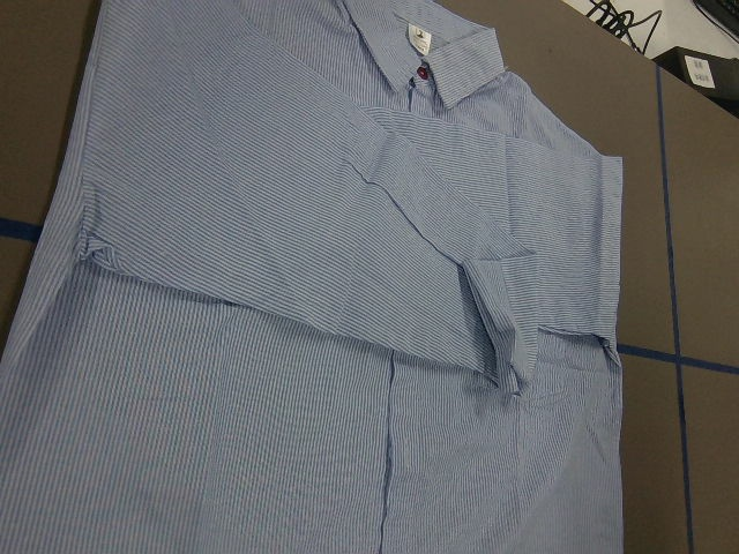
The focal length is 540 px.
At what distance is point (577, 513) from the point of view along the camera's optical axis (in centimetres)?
49.1

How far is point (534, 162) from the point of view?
0.545 m

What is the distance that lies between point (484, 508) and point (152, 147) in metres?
0.366

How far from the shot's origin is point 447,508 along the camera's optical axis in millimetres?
414

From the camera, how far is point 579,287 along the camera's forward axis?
53.6 centimetres

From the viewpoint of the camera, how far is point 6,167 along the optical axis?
0.300 meters

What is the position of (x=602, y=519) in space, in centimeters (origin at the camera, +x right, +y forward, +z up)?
(21.9, 50.7, -22.7)

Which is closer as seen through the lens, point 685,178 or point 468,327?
point 468,327

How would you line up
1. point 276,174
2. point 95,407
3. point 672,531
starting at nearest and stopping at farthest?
1. point 95,407
2. point 276,174
3. point 672,531

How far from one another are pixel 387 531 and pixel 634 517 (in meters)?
0.301

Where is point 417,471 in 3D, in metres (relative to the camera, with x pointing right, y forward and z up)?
(0.035, 0.403, -0.144)

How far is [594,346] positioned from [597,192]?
0.169 meters

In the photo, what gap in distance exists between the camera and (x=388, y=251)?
0.422m

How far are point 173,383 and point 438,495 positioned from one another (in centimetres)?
21.7

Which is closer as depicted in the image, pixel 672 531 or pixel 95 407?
pixel 95 407

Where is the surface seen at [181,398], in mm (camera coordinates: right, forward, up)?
(-113, 324, -72)

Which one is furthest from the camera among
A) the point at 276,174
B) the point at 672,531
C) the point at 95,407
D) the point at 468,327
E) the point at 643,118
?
the point at 643,118

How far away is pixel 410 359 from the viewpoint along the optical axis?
16.53 inches

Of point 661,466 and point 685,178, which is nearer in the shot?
point 661,466

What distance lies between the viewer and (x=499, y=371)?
44.4 cm

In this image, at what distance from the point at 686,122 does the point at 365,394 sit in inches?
25.27

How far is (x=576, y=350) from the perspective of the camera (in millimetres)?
527

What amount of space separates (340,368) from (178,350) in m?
0.113
